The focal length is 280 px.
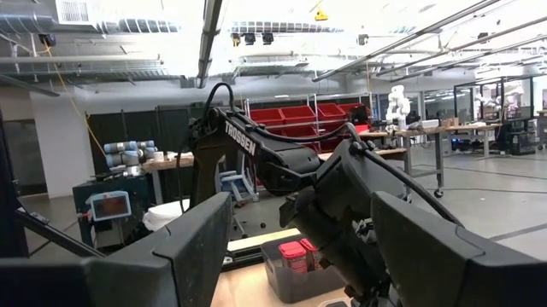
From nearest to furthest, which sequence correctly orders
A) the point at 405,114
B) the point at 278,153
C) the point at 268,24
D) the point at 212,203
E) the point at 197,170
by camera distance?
the point at 212,203 < the point at 278,153 < the point at 197,170 < the point at 405,114 < the point at 268,24

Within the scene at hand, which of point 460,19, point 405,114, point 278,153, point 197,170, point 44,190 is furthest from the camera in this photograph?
point 44,190

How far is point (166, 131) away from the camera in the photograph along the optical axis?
3.920m

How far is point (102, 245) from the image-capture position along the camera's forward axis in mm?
2315

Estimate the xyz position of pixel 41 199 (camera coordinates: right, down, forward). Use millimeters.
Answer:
(-4065, 790, 4743)

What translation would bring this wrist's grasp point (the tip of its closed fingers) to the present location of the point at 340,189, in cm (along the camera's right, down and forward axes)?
(5.3, 1.6, 16.3)

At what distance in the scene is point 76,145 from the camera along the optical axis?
191.21 inches

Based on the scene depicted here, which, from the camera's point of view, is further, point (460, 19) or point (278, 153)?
point (460, 19)

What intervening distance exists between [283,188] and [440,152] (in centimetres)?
380.1

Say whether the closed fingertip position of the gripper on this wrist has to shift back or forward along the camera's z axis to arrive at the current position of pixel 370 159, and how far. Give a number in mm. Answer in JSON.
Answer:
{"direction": "forward", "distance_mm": 174}

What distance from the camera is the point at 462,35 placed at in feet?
16.975

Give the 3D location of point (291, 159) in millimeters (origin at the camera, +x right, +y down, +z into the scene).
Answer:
(20, 7, 341)

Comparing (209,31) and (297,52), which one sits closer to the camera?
(209,31)

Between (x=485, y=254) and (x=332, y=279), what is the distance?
56.5cm

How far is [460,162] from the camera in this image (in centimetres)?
523.0

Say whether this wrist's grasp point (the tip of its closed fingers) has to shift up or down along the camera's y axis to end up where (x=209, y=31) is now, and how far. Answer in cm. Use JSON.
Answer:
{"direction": "up", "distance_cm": 155.8}

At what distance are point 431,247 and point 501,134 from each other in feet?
22.347

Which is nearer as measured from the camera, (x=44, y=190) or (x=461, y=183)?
(x=461, y=183)

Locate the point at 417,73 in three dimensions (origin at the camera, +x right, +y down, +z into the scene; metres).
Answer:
(2.799, -1.598, 5.417)

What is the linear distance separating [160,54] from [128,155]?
2.903 meters

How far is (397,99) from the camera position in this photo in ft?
11.098

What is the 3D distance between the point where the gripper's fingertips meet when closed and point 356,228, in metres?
0.237

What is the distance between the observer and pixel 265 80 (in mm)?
5449

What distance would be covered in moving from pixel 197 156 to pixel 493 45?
6615 millimetres

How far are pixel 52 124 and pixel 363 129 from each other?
5.216 metres

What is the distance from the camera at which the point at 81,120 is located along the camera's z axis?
489.8 cm

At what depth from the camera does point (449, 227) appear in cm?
7.3
